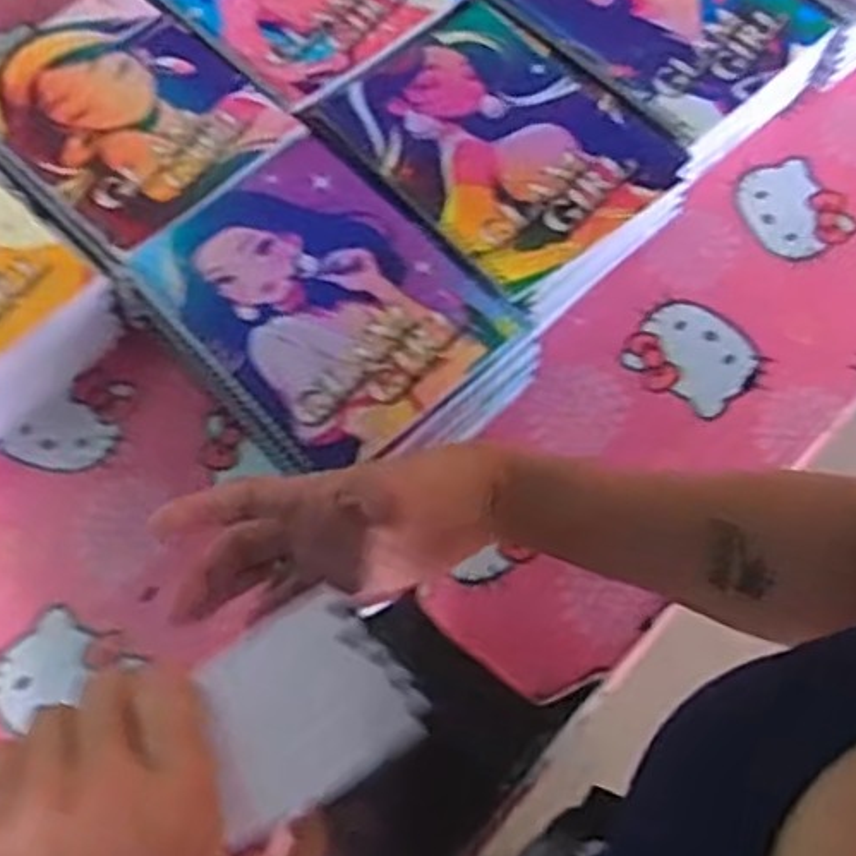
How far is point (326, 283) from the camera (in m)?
0.635
